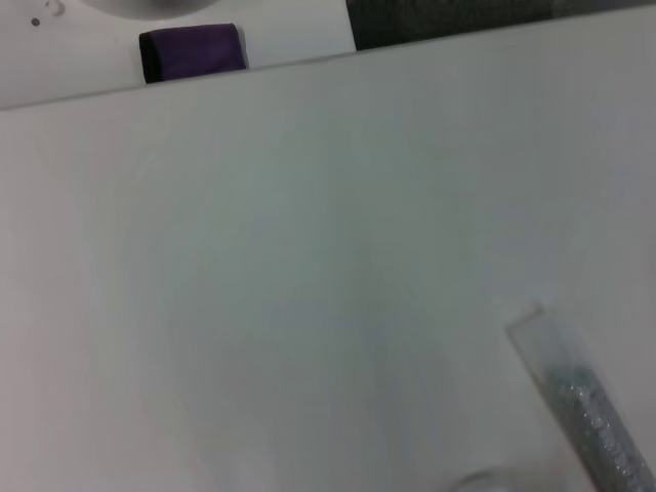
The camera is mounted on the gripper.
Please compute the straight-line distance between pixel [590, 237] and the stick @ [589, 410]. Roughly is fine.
5 cm.
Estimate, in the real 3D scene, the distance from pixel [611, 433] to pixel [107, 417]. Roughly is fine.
14 cm.
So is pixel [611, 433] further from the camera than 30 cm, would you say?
Nope.
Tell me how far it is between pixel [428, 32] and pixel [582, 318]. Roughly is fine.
88 cm.
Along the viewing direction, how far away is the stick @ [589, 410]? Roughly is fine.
18 cm.
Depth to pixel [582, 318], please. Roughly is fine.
19 cm.
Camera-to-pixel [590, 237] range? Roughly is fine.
19 cm.
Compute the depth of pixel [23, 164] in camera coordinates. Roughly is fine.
16 cm.
